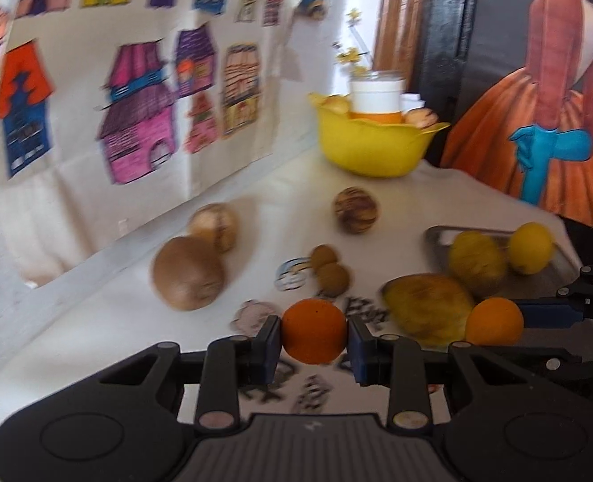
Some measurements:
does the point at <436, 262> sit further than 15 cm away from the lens Yes.
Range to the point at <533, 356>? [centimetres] 11.4 cm.
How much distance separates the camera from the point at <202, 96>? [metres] 0.275 m.
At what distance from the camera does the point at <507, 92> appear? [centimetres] 61.8 cm.
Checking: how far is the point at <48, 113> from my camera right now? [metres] 0.153 m.
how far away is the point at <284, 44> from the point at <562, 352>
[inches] 16.9 in.
